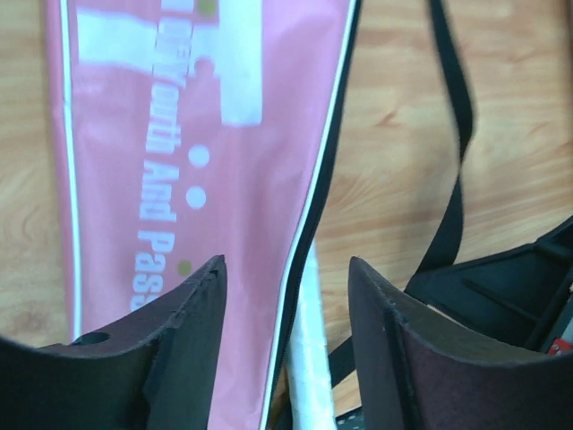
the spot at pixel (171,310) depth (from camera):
9 centimetres
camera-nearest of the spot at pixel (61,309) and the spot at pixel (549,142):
The spot at pixel (61,309)
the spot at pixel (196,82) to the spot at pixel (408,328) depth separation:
13 centimetres
